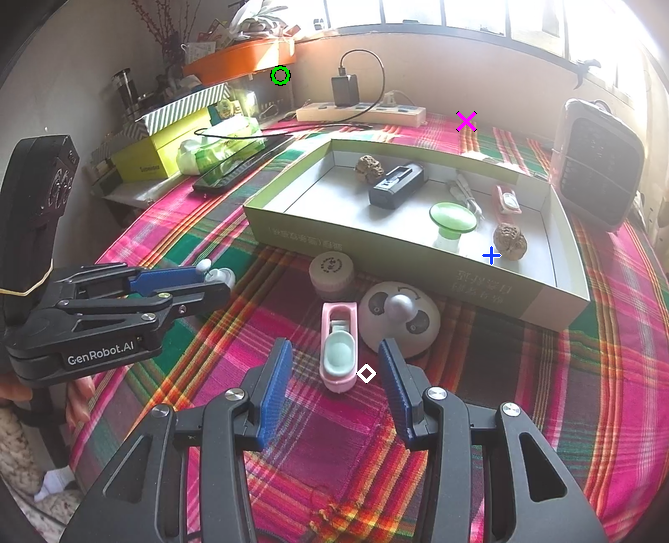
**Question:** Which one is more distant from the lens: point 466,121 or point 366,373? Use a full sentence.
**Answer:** Between point 366,373 and point 466,121, the one that lies farther from the camera is point 466,121.

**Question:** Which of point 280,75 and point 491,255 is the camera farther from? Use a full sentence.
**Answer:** Comparing point 280,75 with point 491,255, the object at greater depth is point 280,75.

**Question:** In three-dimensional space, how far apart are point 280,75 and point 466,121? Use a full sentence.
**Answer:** As the crow flies, point 280,75 to point 466,121 is 44.6cm.

